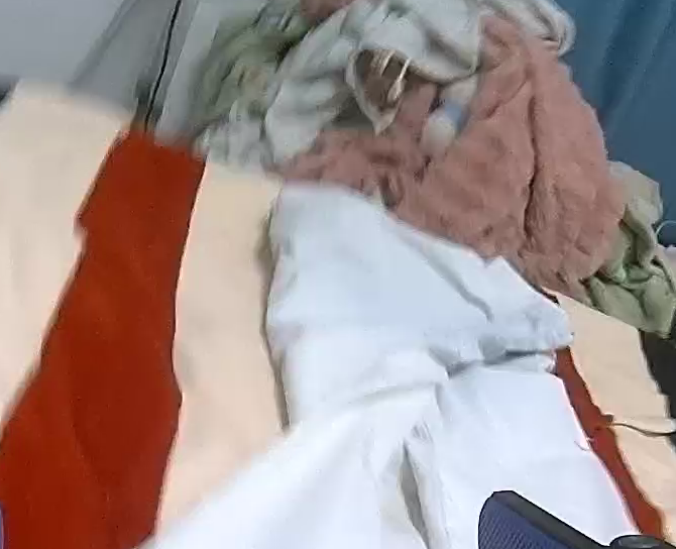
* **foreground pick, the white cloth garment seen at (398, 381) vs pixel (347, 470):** Pixel (347, 470).
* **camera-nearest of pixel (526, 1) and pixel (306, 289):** Pixel (306, 289).
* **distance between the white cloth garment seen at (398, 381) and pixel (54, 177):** 31.2 cm.
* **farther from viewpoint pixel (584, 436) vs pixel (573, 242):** Pixel (573, 242).
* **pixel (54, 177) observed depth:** 57.2 cm.
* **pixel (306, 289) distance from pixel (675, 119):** 185.0 cm.
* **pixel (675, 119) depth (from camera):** 203.6 cm.
